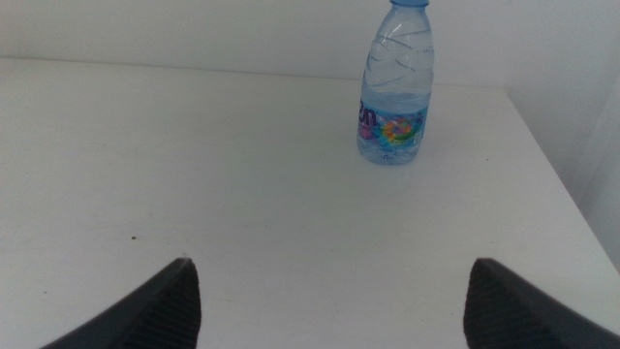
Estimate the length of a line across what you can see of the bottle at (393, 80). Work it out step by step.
Physical span ≈ 6.1 cm
Opposite edges: (364, 76), (430, 86)
Span in pixels = √((430 − 364)² + (86 − 76)²) = 67 px
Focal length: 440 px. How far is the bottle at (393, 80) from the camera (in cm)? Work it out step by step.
Distance = focal length × physical span ÷ span in pixels = 440 × 6.1 ÷ 67 = 40.1 cm
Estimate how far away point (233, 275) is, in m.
0.32
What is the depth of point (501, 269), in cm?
10.6
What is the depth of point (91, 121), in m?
0.49
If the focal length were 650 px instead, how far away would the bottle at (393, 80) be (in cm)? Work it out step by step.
Distance = focal length × physical span ÷ span in pixels = 650 × 6.1 ÷ 67 = 59.2 cm
